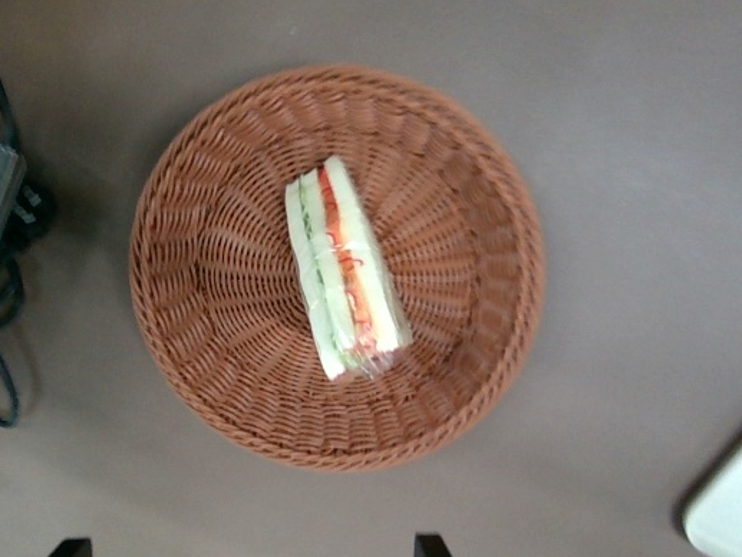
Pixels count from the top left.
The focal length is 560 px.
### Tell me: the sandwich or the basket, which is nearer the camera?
sandwich

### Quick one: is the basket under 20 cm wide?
No.

